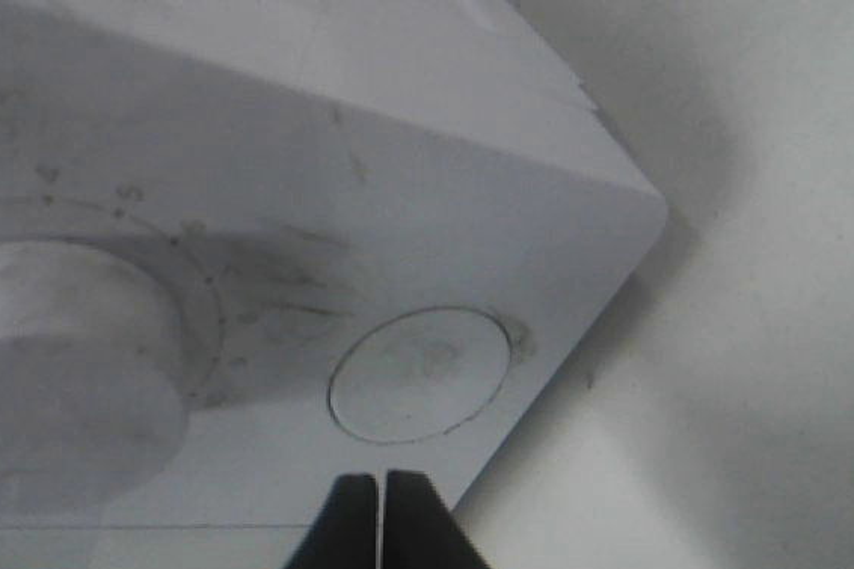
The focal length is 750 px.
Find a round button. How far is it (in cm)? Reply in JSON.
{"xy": [421, 376], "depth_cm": 13.9}
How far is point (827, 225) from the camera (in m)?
0.125
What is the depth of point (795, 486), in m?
0.123
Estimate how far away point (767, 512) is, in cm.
12.7
